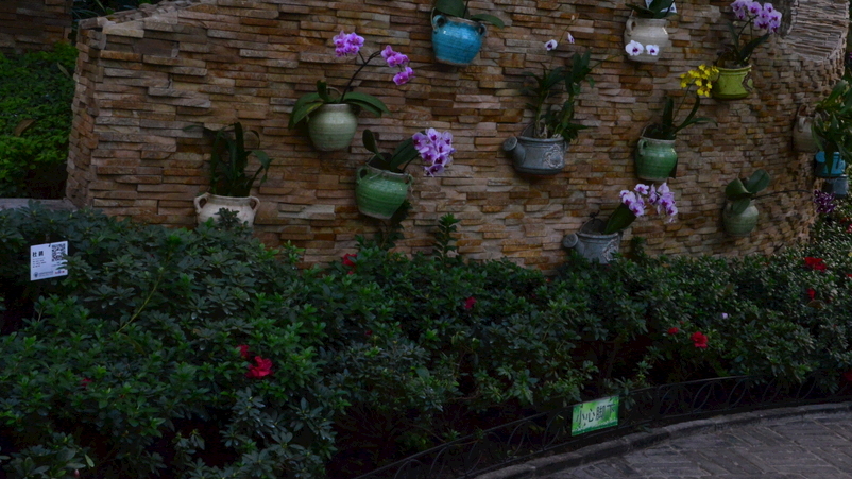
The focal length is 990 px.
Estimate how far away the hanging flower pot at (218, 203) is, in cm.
504.3
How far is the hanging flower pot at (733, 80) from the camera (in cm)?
691.4
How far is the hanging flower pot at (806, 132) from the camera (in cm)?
765.2
